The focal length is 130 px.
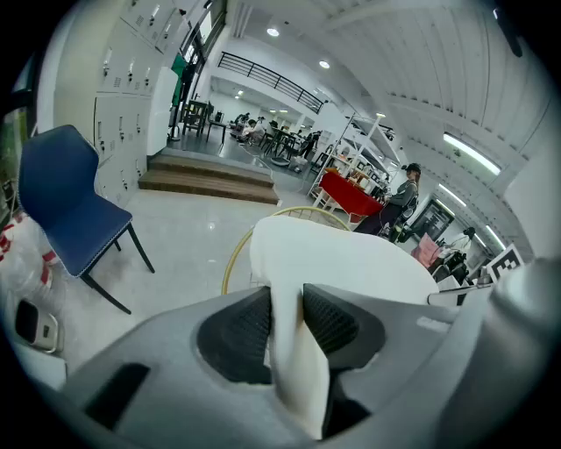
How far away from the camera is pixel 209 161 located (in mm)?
1674

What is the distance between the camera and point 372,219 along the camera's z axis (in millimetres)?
1735

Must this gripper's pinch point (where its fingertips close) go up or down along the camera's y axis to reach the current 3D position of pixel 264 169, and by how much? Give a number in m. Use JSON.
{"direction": "up", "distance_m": 0.954}

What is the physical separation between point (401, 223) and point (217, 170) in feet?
8.779

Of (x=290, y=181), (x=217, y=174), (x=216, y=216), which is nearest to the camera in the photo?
(x=216, y=216)

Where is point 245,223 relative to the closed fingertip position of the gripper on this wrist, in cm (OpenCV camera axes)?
(-40.3, -5.0, 124.1)

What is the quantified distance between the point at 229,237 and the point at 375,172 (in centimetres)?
326.9

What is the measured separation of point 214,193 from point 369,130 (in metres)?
2.836

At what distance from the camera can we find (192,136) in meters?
2.149

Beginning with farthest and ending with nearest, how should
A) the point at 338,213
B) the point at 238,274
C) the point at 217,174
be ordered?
the point at 338,213
the point at 217,174
the point at 238,274

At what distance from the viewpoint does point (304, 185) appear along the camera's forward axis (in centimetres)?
269.0

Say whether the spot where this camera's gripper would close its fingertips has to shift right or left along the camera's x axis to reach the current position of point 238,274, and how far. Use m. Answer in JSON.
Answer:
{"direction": "left", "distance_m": 0.332}

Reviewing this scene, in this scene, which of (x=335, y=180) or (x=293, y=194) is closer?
(x=335, y=180)

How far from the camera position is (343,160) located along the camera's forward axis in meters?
2.169

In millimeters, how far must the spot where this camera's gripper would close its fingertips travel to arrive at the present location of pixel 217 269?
915

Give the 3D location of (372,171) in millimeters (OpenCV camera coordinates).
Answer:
(1937, -1132, 2504)

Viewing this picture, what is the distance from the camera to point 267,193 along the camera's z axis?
6.190ft

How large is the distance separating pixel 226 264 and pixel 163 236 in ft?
1.801

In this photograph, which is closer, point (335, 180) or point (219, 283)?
point (219, 283)

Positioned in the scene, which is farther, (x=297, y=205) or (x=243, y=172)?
(x=297, y=205)

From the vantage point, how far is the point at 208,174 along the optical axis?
153.3cm

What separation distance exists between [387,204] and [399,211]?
0.199m

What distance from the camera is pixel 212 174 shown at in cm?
156.5

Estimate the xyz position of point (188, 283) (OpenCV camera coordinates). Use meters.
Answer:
(-0.594, 0.378, 0.677)

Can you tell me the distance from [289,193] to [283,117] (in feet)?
14.139

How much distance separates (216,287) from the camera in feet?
2.460

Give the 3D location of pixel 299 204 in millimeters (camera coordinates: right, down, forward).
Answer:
(269, -315, 2282)
